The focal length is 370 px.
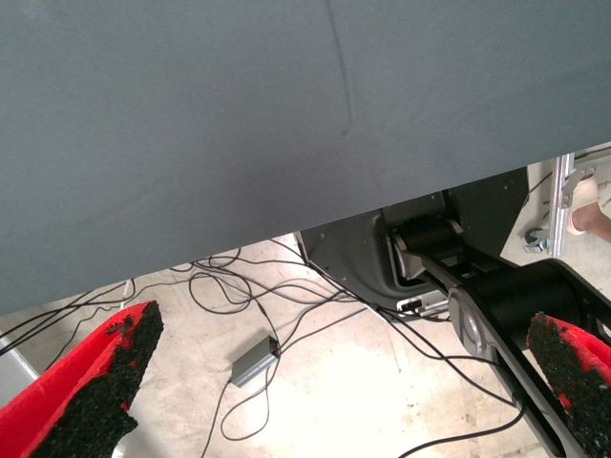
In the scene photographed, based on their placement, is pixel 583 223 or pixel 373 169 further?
pixel 583 223

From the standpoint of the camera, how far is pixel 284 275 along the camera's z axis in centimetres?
120.8

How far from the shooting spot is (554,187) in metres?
1.187

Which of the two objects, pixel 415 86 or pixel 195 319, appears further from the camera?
pixel 195 319

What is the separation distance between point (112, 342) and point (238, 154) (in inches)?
8.23

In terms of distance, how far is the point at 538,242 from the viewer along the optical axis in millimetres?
1278

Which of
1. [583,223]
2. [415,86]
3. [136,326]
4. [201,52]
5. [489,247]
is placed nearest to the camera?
[136,326]

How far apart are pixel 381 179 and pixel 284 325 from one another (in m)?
1.078

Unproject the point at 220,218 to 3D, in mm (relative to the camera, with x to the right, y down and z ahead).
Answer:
(-72, -12, 291)

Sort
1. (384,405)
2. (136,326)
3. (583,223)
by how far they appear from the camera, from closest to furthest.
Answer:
(136,326)
(583,223)
(384,405)

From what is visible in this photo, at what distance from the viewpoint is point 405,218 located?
3.036 feet

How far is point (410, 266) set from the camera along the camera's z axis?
90.3cm

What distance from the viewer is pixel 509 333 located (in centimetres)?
49.9

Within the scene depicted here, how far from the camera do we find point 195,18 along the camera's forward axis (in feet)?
0.745

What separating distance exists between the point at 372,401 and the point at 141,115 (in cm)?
155.0

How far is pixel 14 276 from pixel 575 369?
0.356 m

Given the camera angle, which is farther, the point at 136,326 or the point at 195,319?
the point at 195,319

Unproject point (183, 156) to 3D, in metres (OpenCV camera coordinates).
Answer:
(-0.091, -0.055, 0.265)

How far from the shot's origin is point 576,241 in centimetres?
135.2

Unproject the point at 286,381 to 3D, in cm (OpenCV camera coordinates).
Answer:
(-9.6, 56.3, 142.2)

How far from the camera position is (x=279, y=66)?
0.247m

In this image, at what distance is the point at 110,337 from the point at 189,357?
4.444 ft

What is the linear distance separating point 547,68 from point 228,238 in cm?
27.4
